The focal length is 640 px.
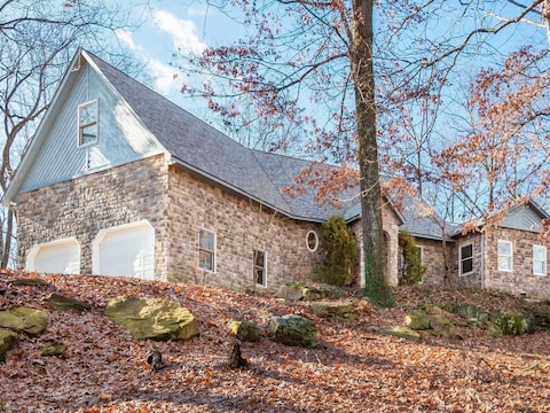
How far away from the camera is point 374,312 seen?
40.9 feet

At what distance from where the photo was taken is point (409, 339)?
10.9m

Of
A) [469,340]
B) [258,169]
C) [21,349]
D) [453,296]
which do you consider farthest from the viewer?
[258,169]

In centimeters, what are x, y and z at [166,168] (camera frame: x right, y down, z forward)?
(-254, -90, 1507)

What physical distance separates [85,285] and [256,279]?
7715 mm

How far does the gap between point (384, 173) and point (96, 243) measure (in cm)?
732

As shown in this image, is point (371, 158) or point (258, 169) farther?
point (258, 169)

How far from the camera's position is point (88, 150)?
16888 millimetres

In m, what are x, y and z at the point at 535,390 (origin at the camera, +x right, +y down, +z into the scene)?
(3.10, 2.19, 7.53)

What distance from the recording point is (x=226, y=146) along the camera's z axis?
19.8m

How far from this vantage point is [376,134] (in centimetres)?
1352

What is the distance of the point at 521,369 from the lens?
8.89m

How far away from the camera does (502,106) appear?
12454 mm

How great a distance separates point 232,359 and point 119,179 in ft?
31.4

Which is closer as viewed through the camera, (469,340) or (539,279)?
(469,340)

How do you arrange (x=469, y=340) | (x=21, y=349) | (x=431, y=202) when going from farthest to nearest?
(x=431, y=202) > (x=469, y=340) > (x=21, y=349)

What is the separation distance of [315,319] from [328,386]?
434 cm

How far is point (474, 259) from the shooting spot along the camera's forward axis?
898 inches

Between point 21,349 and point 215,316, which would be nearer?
point 21,349

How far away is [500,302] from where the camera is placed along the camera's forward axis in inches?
655

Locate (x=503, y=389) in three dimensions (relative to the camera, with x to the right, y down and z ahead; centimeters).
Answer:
(267, 213, 739)

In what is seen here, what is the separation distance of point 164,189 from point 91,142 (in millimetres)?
3175

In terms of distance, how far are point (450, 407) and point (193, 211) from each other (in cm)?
1017
